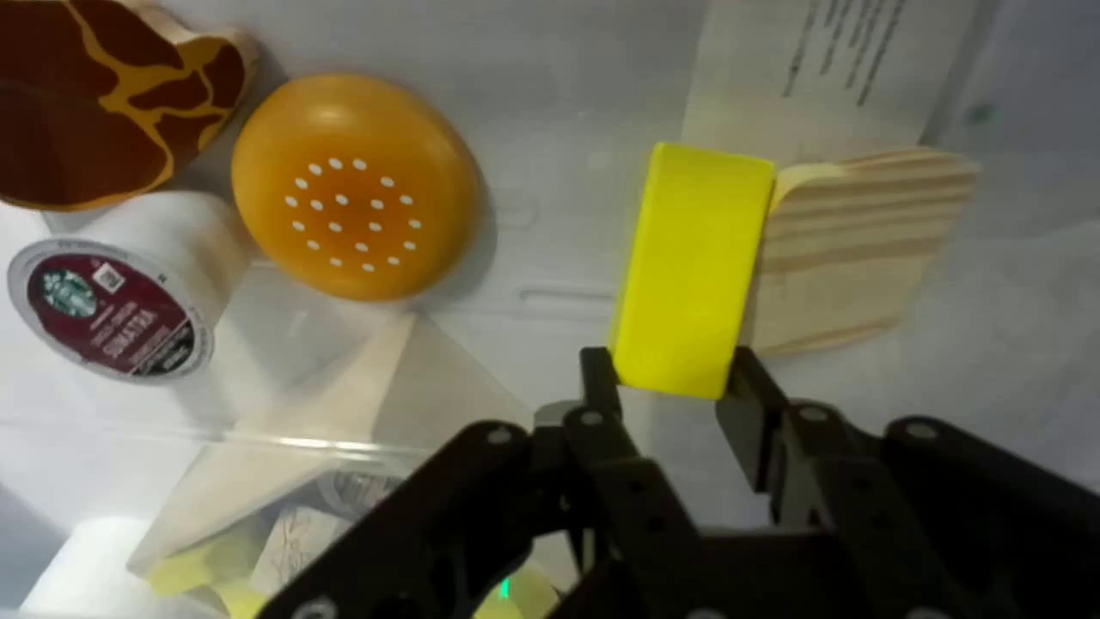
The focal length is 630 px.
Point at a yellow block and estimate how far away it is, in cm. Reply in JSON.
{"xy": [697, 266], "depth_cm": 15.2}
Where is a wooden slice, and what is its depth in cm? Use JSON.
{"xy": [858, 250], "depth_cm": 18.1}
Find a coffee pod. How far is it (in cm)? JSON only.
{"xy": [111, 310], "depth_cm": 17.1}
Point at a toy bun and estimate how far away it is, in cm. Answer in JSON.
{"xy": [357, 188], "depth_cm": 17.5}
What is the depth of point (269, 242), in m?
0.19
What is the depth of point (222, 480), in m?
0.22
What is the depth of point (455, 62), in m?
0.17
